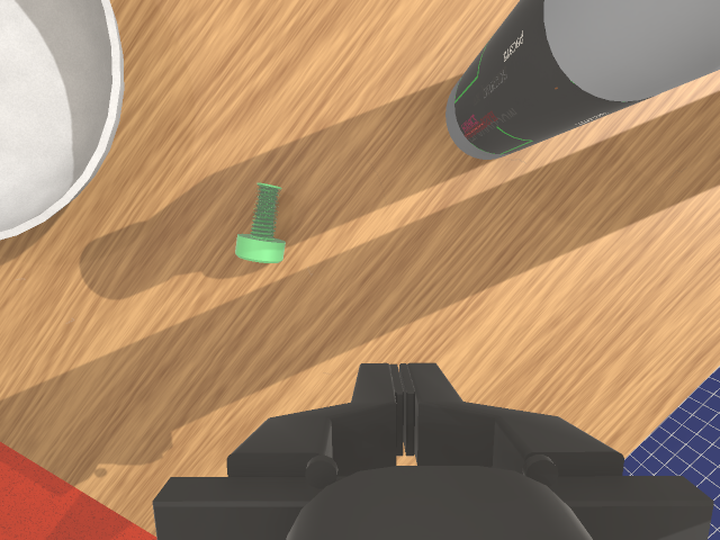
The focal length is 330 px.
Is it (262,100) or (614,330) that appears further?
(614,330)

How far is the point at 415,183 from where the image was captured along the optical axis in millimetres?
168

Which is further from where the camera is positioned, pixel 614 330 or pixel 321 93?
pixel 614 330

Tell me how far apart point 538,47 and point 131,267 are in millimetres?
197

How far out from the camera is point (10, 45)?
0.493 feet

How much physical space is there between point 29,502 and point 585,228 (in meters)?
1.89

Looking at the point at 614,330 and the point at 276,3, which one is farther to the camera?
the point at 614,330

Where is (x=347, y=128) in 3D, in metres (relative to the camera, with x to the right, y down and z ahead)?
(-0.006, -0.071, 0.163)

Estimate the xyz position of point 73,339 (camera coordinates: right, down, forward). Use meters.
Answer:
(-0.156, 0.038, 0.178)

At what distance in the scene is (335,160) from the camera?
165 mm

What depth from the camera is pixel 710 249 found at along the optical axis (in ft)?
0.58

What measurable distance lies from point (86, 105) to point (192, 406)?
163 mm

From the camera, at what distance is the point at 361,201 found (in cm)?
16.9

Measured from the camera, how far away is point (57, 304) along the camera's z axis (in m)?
0.17

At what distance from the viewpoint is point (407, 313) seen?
179mm

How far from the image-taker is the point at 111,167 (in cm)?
16.4

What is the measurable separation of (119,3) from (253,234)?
0.404ft
